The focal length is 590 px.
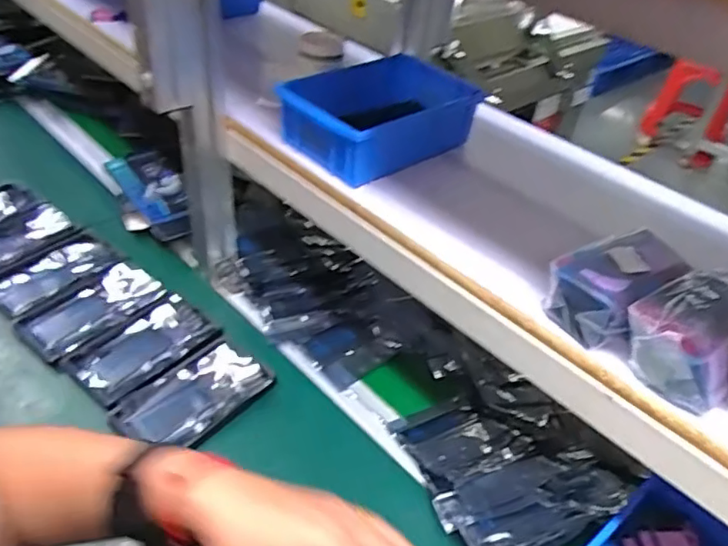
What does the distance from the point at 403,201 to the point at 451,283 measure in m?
0.124

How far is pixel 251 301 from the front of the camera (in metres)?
0.761

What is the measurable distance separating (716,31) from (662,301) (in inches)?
7.15

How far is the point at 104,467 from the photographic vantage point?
373 millimetres

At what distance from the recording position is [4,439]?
0.410 meters

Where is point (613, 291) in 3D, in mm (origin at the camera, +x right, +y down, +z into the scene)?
(178, 13, 419)

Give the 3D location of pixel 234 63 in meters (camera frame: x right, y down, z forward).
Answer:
(-0.174, -0.282, 0.792)

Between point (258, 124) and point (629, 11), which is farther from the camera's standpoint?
point (258, 124)

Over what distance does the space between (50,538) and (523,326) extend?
37.0 centimetres

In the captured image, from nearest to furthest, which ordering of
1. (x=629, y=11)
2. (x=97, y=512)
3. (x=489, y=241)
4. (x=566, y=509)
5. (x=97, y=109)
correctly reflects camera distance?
(x=629, y=11) < (x=97, y=512) < (x=566, y=509) < (x=489, y=241) < (x=97, y=109)

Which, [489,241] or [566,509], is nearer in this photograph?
[566,509]

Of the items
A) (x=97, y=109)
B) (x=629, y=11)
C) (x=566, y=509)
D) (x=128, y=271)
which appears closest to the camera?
(x=629, y=11)

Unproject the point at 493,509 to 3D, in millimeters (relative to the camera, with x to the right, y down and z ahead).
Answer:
(118, 215, 536)

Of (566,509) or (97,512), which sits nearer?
(97,512)

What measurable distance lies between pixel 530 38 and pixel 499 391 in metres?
1.181

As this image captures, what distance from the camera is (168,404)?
2.060 ft

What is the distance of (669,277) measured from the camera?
1.415ft

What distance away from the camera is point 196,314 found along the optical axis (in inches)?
28.38

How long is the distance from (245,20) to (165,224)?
0.352m

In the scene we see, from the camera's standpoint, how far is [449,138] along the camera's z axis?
64.1cm

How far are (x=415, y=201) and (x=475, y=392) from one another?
9.55 inches

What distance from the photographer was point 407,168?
2.037ft

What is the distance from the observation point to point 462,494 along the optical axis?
550 mm
